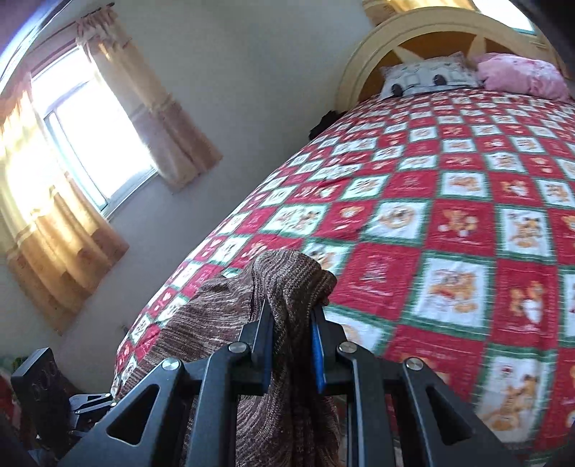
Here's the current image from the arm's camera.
i need the depth for the surface at <171, 108>
Measure in inches.
40.1
Find the depth of the surface at <396, 184>. Measure in inches.
13.1
Give an estimate of the distance between the surface at <285, 102> and the surface at <171, 108>. Measure in inches.
41.3
is the camera less than 90 inches away from the surface at <365, 98>
True or false?
true
